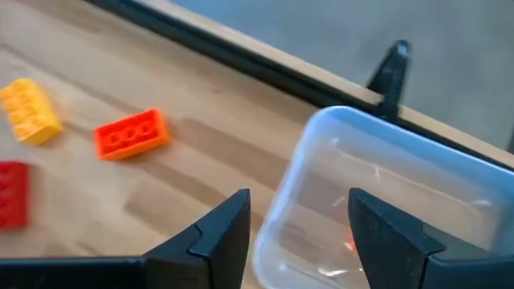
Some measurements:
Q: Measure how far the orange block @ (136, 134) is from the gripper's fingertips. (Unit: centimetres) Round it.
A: roughly 22 centimetres
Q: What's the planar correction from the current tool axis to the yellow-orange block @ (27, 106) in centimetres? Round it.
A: left 26 centimetres, then up 0 centimetres
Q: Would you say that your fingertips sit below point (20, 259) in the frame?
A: no
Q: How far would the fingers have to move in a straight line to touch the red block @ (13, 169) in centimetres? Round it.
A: roughly 31 centimetres
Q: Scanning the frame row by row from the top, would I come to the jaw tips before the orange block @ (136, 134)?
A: no
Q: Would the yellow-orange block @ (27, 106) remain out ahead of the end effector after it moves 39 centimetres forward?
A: no
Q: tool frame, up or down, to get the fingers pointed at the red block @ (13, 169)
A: down
